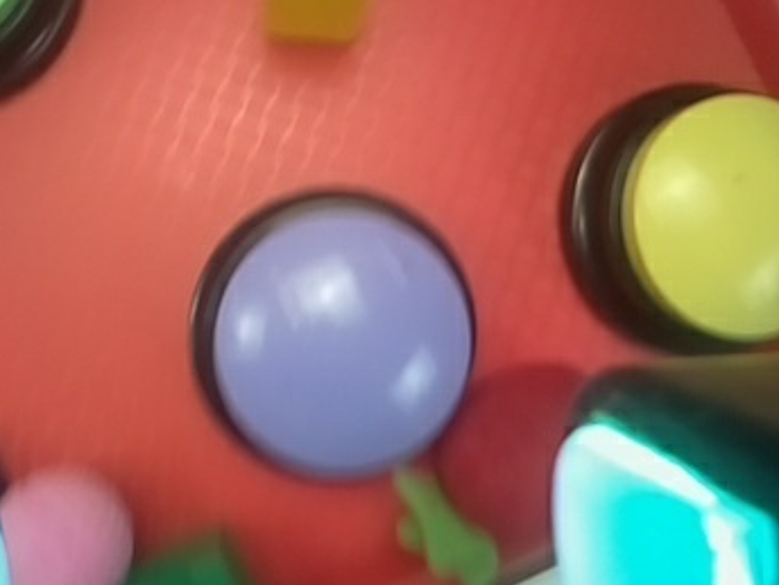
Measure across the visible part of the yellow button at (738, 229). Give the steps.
Physical size: about 7.1 cm
Edges: (738, 94), (738, 341)
Size in the image = 341 - 94 = 247 px
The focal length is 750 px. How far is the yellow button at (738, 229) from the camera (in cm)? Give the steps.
Depth = focal length * physical size / size in the image = 750 * 7.1 / 247 = 21.6 cm
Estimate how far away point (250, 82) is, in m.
0.243
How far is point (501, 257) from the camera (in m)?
0.239
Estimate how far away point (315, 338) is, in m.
0.200
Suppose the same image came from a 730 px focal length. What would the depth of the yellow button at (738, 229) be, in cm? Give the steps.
Depth = focal length * physical size / size in the image = 730 * 7.1 / 247 = 21.0 cm
